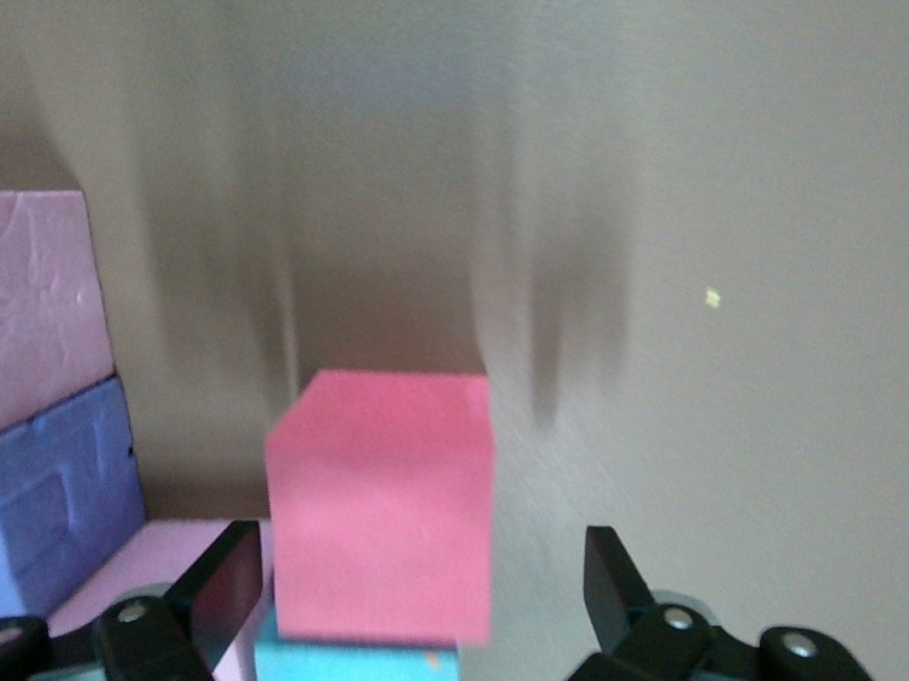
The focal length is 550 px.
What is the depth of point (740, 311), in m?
0.184
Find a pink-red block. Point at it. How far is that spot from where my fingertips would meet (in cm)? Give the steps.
Where the fingertips would meet: at (424, 554), depth ~ 16.4 cm
Pink-red block: at (381, 504), depth ~ 13.2 cm
Forward = object depth - fingertip depth = 13.2 - 16.4 = -3.2 cm
Right of the fingertips ~ -0.8 cm
Down from the fingertips ~ -2.4 cm
Straight-line distance = sqrt(forward**2 + right**2 + down**2) = sqrt((-3.2)**2 + (-0.8)**2 + (-2.4)**2) = 4.1 cm
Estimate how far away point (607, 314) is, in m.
0.185
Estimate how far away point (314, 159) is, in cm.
17.4
